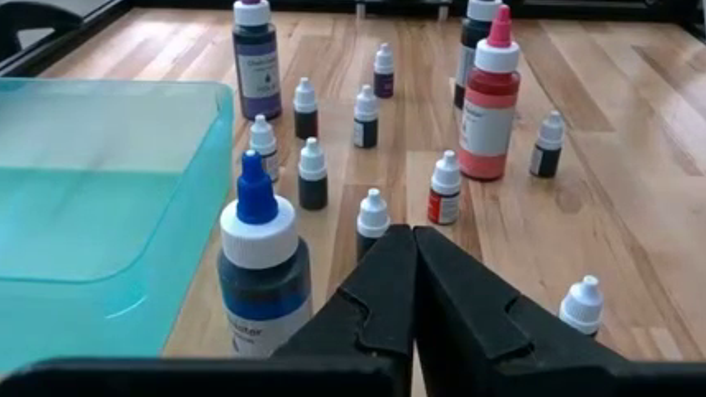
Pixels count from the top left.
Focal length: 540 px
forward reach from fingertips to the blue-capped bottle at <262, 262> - 2.5 in.
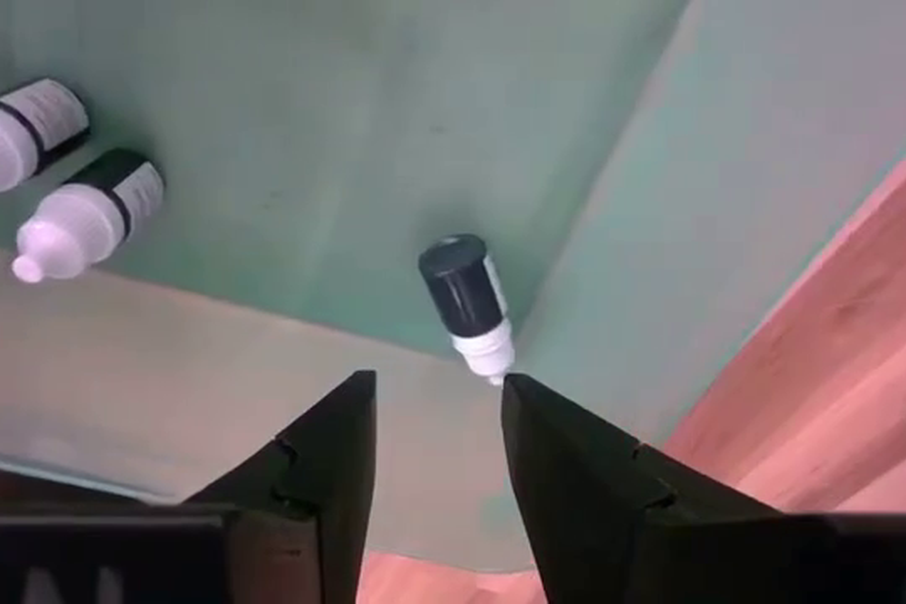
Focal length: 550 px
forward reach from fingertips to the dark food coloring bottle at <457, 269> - 1.5 in.
